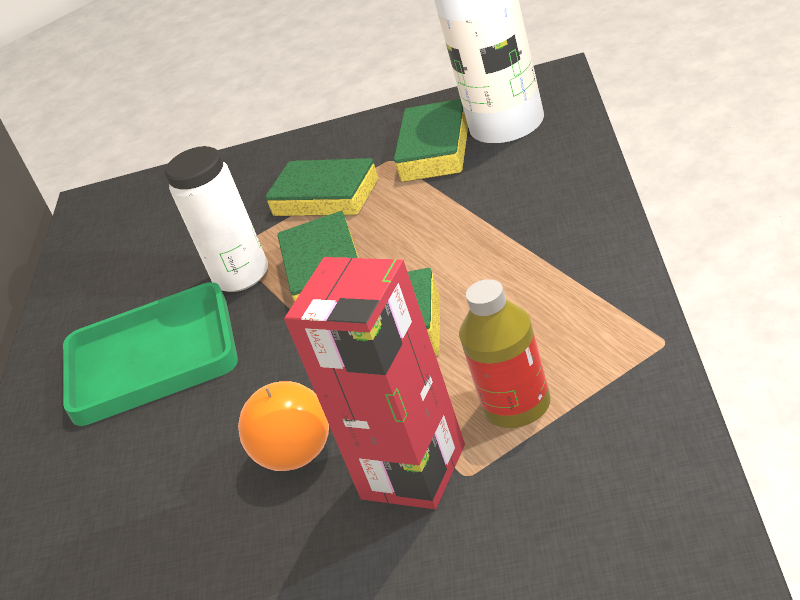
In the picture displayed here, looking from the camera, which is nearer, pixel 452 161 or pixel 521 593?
pixel 521 593

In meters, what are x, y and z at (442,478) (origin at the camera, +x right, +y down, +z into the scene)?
(0.034, 0.144, 0.989)

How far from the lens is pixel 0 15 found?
3.70m

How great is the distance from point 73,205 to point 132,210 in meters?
0.10

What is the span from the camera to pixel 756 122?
2362 millimetres

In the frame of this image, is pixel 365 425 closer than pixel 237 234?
Yes

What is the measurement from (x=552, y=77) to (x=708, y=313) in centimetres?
67.3

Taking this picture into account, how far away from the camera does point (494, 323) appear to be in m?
0.97

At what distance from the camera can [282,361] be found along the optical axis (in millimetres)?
1182

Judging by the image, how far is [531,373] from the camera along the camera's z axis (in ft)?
3.29

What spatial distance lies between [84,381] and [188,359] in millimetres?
112

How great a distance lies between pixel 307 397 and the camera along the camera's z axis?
1036mm

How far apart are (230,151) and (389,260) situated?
0.68 metres

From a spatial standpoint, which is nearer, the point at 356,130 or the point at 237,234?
the point at 237,234

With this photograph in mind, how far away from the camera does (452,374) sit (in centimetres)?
110.1

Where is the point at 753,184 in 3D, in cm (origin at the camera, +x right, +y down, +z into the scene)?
(64.0, -20.9, 221.4)

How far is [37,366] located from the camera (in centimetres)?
128.5
